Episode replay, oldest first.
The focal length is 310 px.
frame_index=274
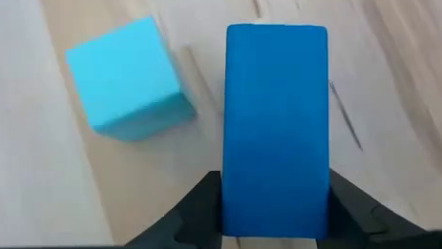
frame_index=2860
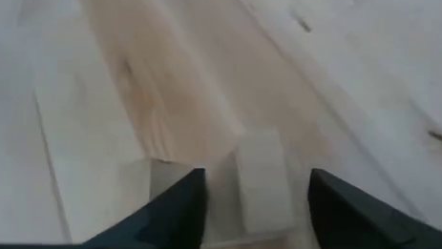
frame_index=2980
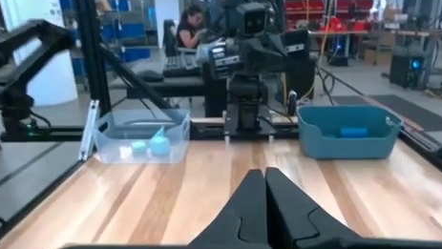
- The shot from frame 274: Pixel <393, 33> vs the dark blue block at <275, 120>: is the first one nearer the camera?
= Nope.
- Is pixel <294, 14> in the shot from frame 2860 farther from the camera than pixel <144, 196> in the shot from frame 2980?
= Nope.
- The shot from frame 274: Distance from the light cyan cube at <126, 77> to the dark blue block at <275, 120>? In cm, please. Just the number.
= 4.5
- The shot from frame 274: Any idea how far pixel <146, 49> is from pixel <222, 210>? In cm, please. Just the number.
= 5.1
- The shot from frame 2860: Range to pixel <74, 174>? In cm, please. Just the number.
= 14.5
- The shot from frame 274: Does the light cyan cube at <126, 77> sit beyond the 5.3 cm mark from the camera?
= Yep.
